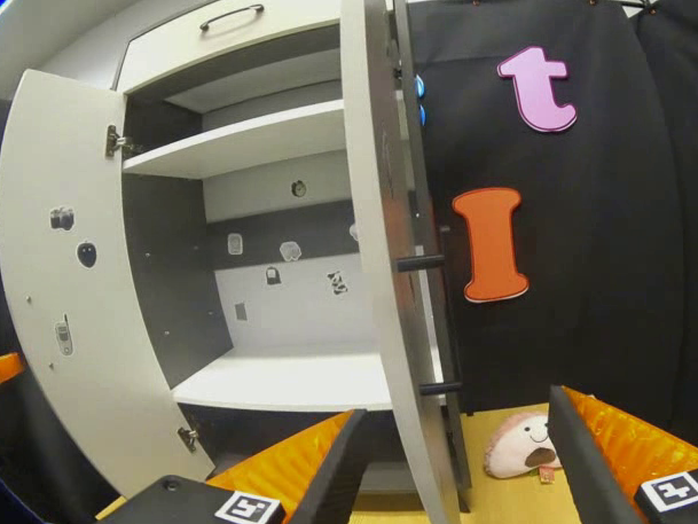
| spatial distance the small plush toy at (519, 446) to the point at (604, 311) | 53 cm |
| the point at (131, 245) depth from viewpoint | 53 cm |
| range to the small plush toy at (519, 446) | 61 cm |
